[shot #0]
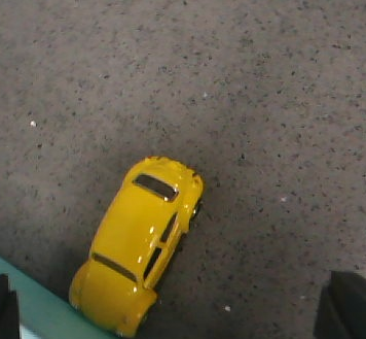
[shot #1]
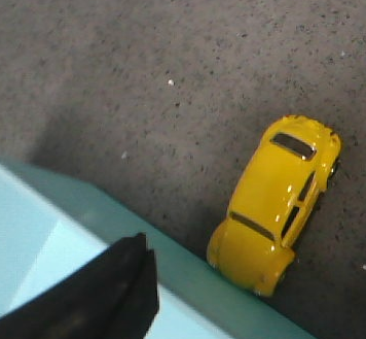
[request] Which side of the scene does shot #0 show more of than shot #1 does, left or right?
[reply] right
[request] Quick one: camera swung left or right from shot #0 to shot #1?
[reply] left
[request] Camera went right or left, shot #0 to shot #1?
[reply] left
